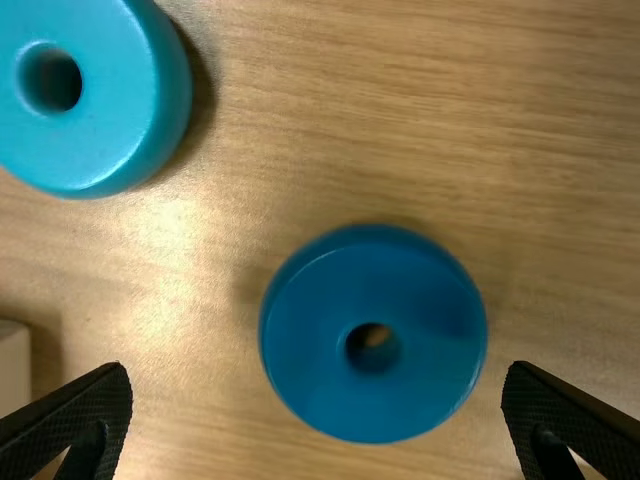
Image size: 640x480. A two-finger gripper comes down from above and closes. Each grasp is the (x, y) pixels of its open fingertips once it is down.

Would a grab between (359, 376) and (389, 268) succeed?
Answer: No

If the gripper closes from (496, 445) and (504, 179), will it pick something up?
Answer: No

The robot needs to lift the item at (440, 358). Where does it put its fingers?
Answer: [[237, 340], [510, 304]]

